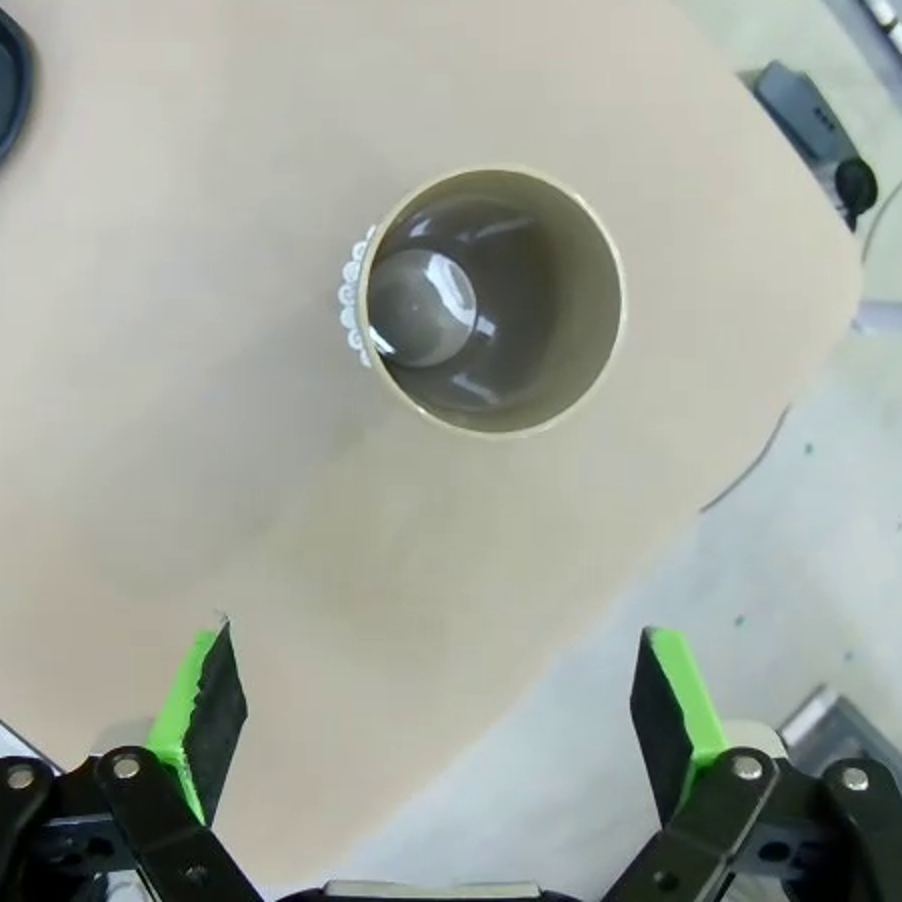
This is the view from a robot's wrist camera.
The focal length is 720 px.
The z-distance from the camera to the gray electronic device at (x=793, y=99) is 88.4 centimetres.
